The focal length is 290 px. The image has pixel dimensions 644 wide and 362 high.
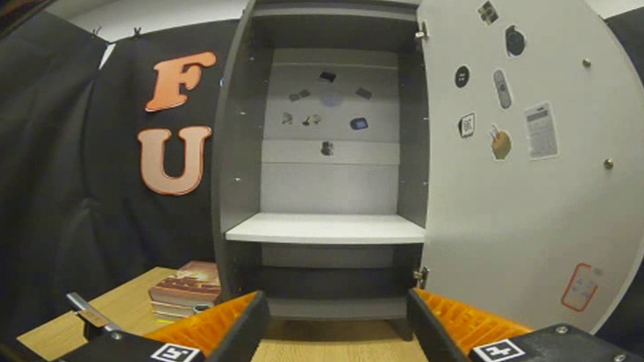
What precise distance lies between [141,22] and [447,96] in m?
1.641

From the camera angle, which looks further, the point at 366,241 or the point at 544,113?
the point at 366,241

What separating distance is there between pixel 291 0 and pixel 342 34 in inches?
8.04

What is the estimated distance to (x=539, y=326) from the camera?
0.536ft

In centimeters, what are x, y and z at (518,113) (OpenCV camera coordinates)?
(19.4, -7.8, 22.7)

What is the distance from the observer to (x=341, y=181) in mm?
832

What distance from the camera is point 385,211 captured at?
2.725 feet

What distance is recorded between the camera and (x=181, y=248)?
1015 millimetres

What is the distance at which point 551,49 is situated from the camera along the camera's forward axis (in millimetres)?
160

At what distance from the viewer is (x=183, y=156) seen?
3.191 feet

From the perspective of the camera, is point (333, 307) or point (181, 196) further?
point (181, 196)

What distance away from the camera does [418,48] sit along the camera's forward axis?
570 millimetres

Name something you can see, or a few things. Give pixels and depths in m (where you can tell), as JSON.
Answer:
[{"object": "white shelf", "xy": [325, 228]}, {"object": "cabinet", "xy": [325, 170], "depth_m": 0.832}]

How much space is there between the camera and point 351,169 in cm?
83.1

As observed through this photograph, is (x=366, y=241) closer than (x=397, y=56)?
Yes

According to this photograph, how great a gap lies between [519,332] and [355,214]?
741 mm

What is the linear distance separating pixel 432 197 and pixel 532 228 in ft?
0.920

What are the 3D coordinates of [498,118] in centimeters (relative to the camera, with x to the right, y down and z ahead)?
(19.6, -8.1, 26.6)
